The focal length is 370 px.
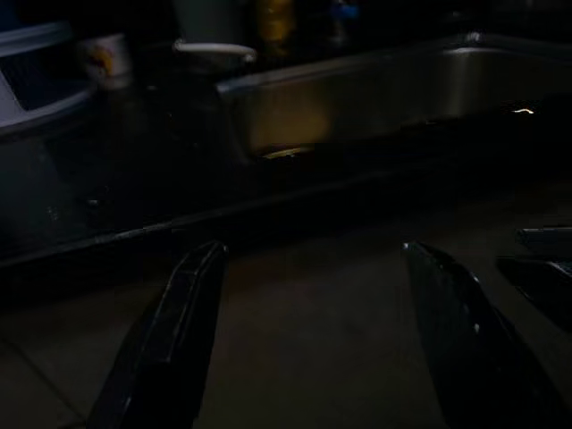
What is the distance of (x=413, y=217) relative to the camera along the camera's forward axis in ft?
1.04

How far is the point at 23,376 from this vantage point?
0.32m

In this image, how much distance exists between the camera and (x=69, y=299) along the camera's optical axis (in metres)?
0.26

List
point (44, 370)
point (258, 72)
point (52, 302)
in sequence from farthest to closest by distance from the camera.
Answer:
1. point (258, 72)
2. point (44, 370)
3. point (52, 302)

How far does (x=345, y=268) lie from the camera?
1.110 feet

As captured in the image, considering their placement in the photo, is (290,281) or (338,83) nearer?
(290,281)

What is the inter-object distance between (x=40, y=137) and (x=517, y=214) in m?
0.55

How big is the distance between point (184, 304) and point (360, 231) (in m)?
0.26

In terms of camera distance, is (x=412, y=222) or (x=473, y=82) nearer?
(x=412, y=222)

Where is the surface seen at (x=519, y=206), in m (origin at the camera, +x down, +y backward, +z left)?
(-0.006, -0.343, -0.220)

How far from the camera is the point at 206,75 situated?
0.64 metres

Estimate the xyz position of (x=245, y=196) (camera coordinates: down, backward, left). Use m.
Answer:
(-0.012, -0.262, 0.030)

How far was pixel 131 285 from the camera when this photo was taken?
0.27m

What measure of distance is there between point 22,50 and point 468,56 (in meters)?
0.73

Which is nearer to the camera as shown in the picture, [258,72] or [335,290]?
[335,290]

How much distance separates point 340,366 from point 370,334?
0.06 meters

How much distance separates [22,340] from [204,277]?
0.30m

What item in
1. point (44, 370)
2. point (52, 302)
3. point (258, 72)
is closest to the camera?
point (52, 302)

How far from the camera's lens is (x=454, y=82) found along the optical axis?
27.47 inches

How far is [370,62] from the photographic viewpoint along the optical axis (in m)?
0.68

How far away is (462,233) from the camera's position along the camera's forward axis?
34.5cm

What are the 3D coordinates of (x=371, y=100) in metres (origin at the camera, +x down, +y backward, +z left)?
(-0.215, -0.693, -0.161)

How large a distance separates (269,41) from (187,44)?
0.536 feet
